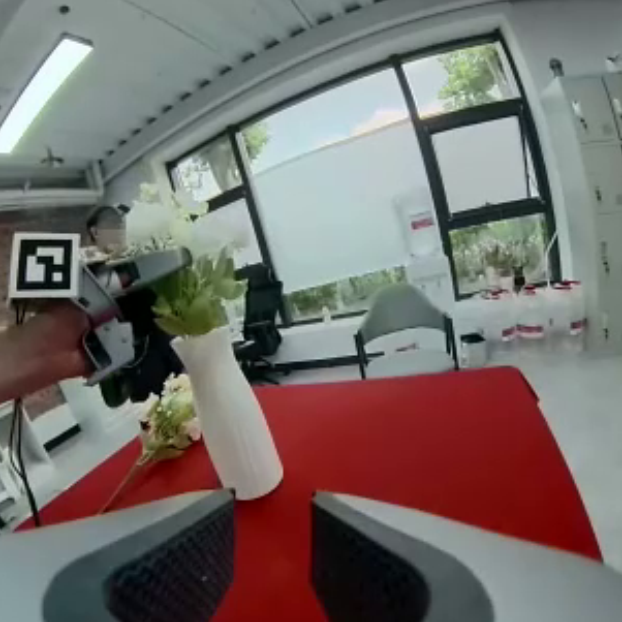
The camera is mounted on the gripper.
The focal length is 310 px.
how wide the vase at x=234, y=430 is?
about 3.0 in

